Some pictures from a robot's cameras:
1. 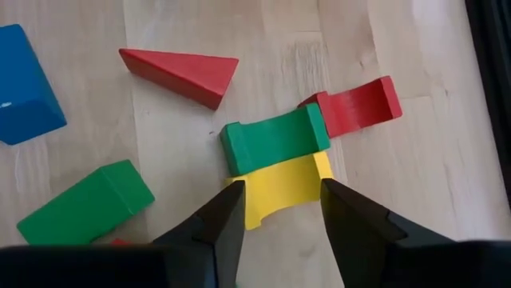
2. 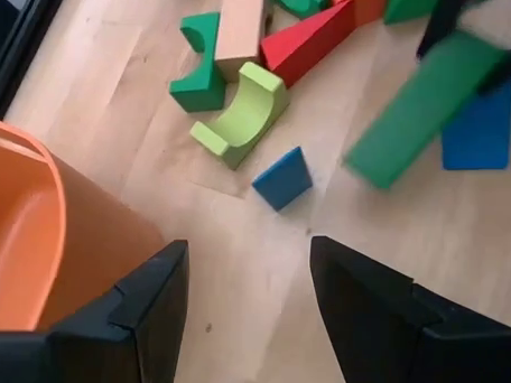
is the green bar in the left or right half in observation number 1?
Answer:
left
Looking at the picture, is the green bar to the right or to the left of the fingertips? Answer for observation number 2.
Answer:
right
